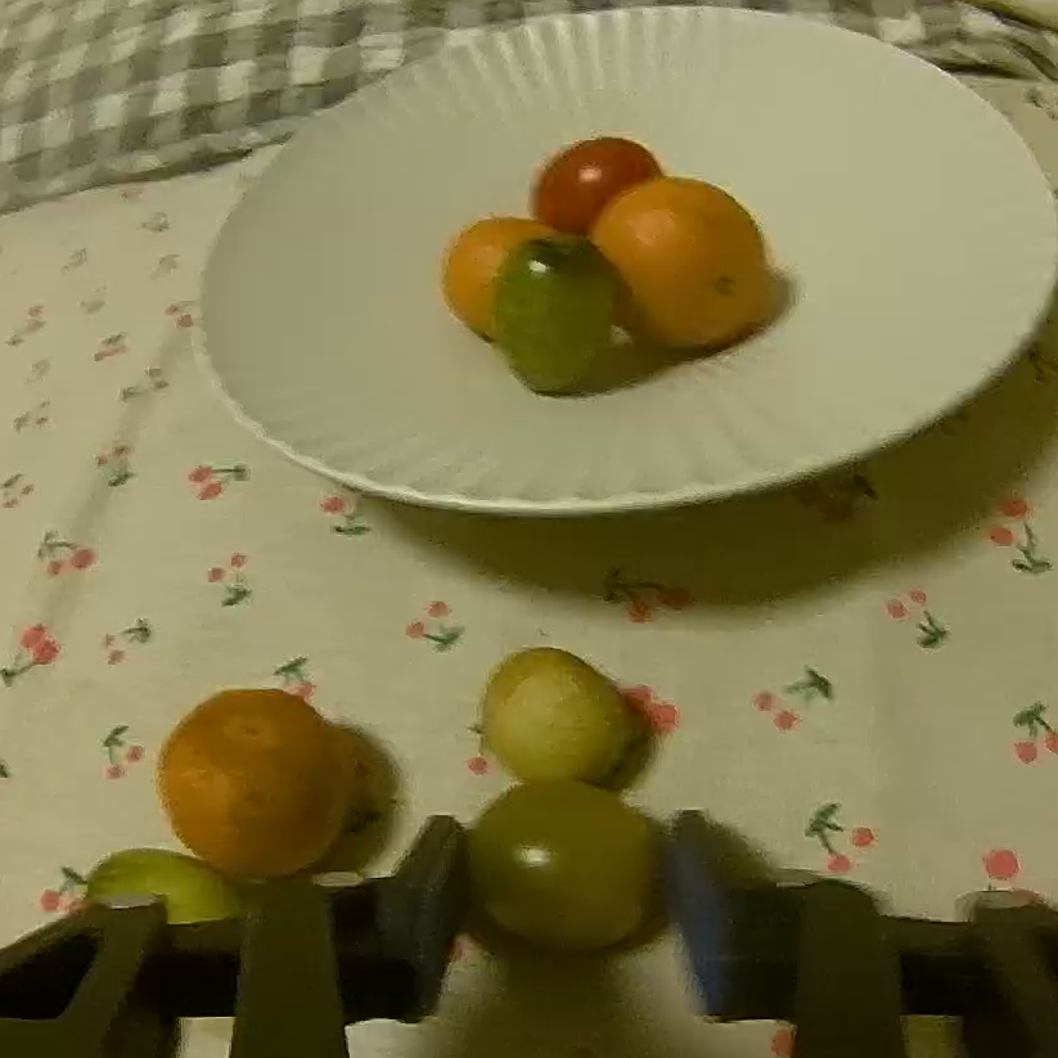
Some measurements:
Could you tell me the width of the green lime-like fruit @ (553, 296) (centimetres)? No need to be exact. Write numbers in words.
three centimetres

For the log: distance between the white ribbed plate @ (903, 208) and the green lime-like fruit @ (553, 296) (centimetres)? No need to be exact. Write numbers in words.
ten centimetres

